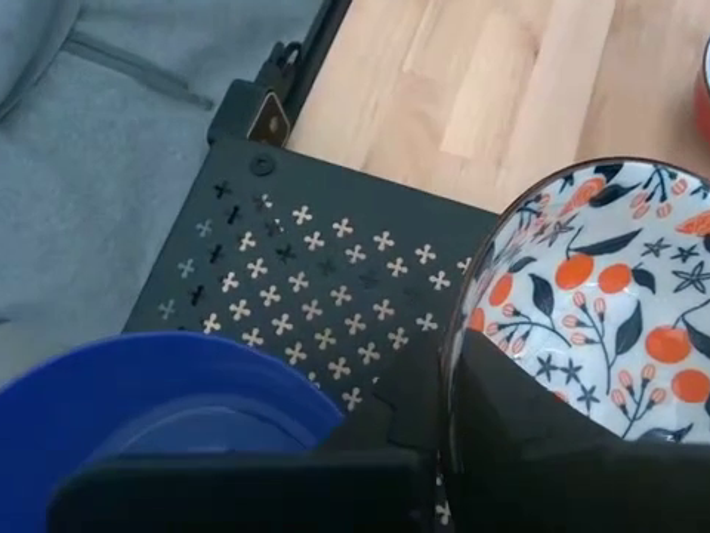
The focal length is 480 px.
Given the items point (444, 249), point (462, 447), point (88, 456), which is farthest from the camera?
point (444, 249)

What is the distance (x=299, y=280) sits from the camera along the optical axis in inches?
6.79

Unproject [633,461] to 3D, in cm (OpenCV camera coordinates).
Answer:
(2.2, 1.5, 3.6)

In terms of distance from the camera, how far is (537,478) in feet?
0.17

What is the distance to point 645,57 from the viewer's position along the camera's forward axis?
0.34m

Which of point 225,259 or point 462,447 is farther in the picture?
point 225,259

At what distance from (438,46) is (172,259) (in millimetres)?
275

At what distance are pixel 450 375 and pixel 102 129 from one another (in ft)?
1.58

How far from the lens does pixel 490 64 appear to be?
0.35m

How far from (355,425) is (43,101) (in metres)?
0.51

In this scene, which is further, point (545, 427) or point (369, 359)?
point (369, 359)

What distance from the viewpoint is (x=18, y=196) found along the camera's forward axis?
444 millimetres

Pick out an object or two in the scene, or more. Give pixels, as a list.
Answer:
- floral bowl (667, 304)

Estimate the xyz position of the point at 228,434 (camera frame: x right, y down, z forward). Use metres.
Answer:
(-0.039, 0.052, 0.152)

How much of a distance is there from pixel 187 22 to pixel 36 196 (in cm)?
22.5

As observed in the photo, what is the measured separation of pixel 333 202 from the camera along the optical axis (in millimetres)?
180

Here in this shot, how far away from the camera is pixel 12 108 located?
1.471 ft

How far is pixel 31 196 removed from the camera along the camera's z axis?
17.57 inches
